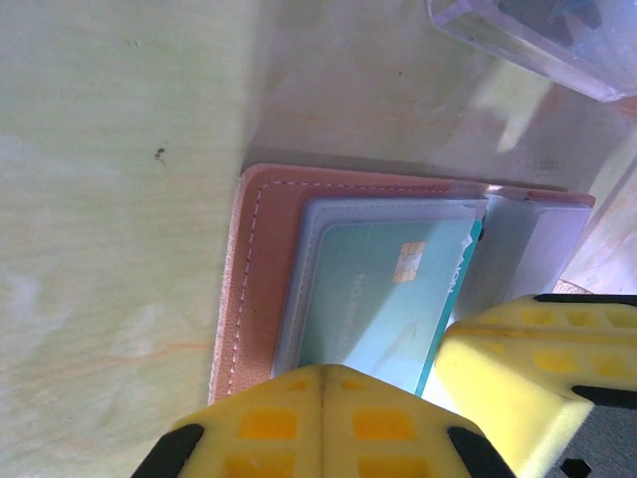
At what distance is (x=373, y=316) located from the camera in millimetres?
99

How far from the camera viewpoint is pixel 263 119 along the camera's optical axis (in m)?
0.068

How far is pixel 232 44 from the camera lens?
60 millimetres

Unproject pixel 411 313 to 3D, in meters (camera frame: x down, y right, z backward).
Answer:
(0.020, 0.026, -0.107)

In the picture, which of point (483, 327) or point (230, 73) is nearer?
point (230, 73)

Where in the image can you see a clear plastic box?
[538, 30]

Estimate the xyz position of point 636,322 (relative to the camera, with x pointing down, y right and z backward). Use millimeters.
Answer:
(24, 93, -113)

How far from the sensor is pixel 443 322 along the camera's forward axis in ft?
0.391

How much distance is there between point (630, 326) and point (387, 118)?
0.096m

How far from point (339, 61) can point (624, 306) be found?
116 mm

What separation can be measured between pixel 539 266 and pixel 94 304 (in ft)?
0.465

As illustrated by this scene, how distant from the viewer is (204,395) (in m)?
0.088

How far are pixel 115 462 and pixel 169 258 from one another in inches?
1.87

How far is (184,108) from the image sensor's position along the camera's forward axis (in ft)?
0.196

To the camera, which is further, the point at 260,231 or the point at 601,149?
the point at 601,149

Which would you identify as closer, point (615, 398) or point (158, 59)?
point (158, 59)

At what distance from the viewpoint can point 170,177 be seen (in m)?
0.063

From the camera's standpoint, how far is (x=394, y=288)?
9.9 centimetres

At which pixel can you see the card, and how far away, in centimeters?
[383, 289], 9.7 centimeters
